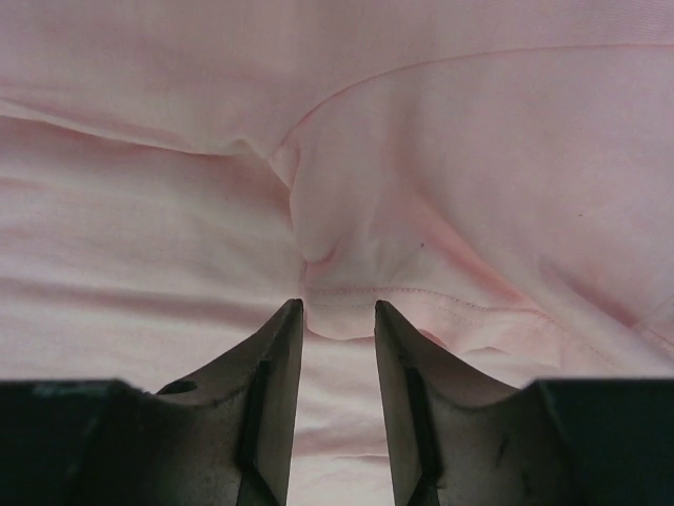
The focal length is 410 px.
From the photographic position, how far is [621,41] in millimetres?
119

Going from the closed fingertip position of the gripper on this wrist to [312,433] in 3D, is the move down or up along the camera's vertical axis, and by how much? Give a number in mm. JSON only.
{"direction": "down", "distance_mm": 70}

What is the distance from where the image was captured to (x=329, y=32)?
0.110 metres

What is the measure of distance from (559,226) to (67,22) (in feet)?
0.544

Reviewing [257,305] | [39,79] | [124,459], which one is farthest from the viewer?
[257,305]

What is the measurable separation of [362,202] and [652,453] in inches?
4.56

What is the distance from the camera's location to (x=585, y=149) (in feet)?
0.449

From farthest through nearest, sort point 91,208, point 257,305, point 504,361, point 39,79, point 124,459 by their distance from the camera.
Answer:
point 504,361, point 257,305, point 91,208, point 39,79, point 124,459

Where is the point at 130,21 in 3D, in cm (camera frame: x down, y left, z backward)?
(-6.1, 5.4, -10.5)

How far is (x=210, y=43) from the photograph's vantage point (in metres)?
0.109

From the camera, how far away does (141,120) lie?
0.392 ft

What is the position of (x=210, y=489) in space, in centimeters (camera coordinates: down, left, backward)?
(3.2, 1.8, -5.7)

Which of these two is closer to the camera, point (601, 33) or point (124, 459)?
point (124, 459)

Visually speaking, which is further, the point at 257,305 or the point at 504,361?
the point at 504,361

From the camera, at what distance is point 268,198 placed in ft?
0.450

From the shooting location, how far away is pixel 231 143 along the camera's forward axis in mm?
126

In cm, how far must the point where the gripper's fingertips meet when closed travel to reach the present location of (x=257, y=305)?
3.3

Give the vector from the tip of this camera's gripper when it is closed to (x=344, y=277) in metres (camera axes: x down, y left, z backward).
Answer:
(-0.012, -0.003, -0.007)

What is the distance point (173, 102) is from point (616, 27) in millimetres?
129

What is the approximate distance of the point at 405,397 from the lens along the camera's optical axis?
0.079 m

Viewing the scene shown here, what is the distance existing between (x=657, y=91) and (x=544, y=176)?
0.133ft

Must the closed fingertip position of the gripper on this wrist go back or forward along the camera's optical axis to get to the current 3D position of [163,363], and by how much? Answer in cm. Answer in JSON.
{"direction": "forward", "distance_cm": 2.4}

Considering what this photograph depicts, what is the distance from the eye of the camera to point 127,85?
11.4 centimetres

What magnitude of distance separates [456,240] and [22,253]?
0.498 feet

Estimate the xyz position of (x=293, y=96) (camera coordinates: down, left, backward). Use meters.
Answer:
(-0.046, 0.014, -0.118)

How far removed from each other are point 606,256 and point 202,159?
15.5 cm
